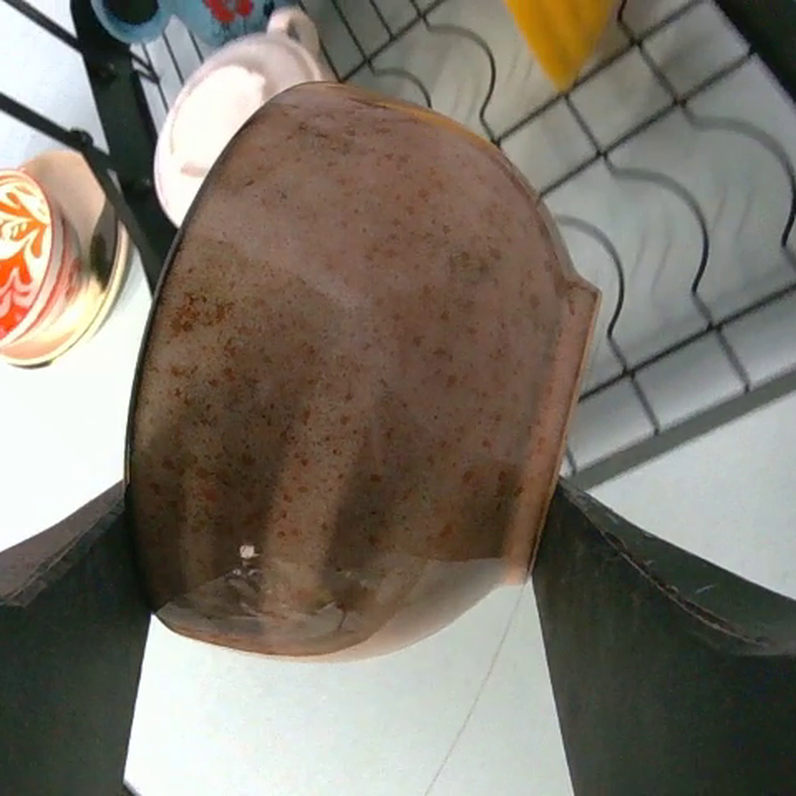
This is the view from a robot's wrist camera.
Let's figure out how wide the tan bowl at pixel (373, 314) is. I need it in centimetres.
~7.0 cm
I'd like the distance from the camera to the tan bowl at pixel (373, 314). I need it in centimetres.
~10.5 cm
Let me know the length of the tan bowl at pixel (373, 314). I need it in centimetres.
~9.8 cm
